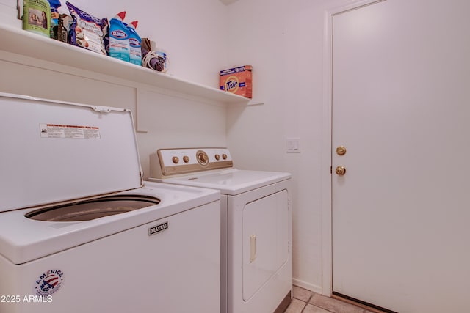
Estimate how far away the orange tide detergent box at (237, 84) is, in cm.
220.3
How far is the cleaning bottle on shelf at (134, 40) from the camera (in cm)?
142.8
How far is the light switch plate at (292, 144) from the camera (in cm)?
204.5
